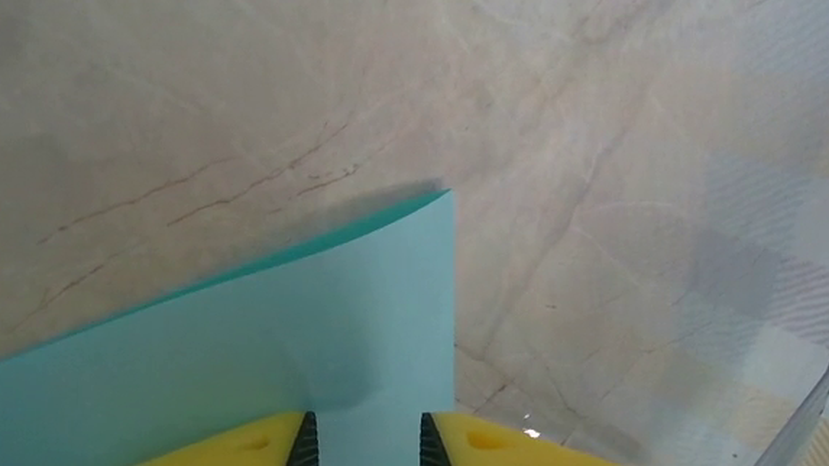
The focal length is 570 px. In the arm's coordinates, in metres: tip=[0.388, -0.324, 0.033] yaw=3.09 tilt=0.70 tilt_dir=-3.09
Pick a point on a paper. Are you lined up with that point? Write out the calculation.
Paper: pixel (334, 327)
Where the gripper would land if it went straight down: (332, 409)
Offset right in the image ≈ 0.001 m
Offset up in the image ≈ 0.016 m
Image right, in the arm's axes = (cos(yaw), sin(yaw)) = (cos(3.09), sin(3.09)) = (-0.999, 0.052)
Image up, in the arm's axes = (-sin(yaw), cos(yaw)) = (-0.052, -0.999)
Move = offset right × image right + offset up × image up = 0.001 × (-0.999, 0.052) + 0.016 × (-0.052, -0.999) = (-0.002, -0.016) m
Goal = tip + move = (0.388, -0.324) + (-0.002, -0.016) = (0.386, -0.340) m
Distance to move = √((-0.002)² + (-0.016)²) = 0.016 m
Lined up (within 0.02 m)? 0.016 < 0.02, so yes
